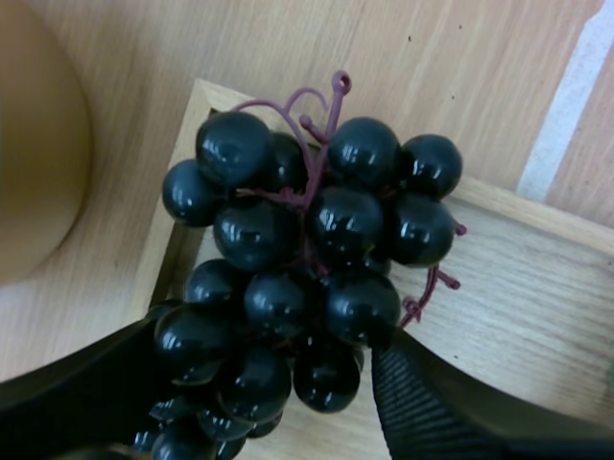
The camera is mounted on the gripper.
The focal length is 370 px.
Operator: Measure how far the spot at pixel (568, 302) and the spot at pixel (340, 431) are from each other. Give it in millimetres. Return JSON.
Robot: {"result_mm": 105}
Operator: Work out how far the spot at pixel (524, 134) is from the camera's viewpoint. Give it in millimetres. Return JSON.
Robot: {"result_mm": 144}
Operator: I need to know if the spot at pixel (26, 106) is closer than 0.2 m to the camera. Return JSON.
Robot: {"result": true}
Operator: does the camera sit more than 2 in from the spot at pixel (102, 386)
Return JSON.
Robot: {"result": true}
